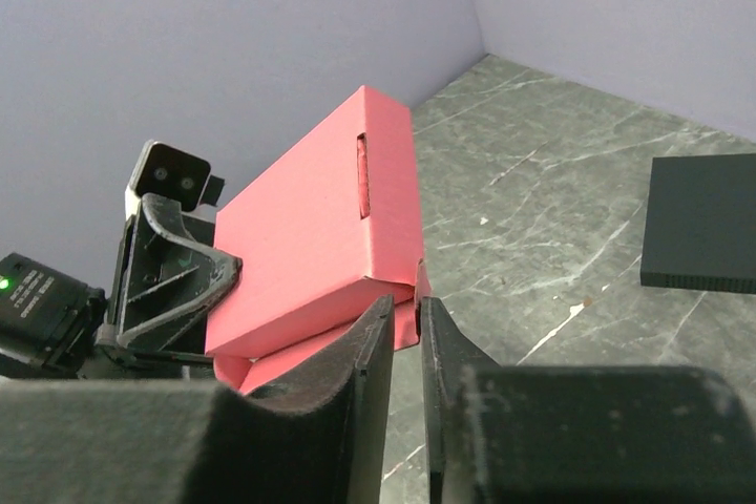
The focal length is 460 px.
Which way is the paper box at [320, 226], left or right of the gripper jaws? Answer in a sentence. That's left.
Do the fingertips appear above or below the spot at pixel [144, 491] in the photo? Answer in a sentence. In the photo, the fingertips are above the spot at pixel [144, 491].
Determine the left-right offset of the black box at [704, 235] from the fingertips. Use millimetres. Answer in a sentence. That's 270 millimeters right.
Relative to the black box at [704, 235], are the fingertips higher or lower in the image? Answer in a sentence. In the image, the fingertips appear lower than the black box at [704, 235].
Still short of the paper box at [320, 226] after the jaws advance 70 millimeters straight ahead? No.
